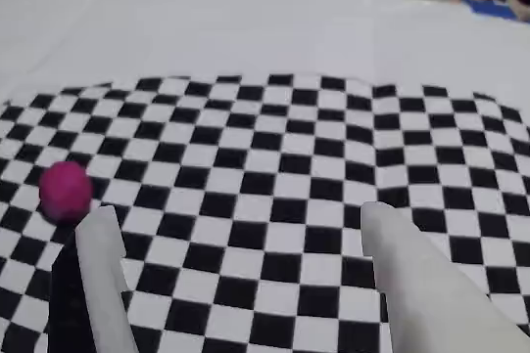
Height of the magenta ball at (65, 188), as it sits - 3 centimeters
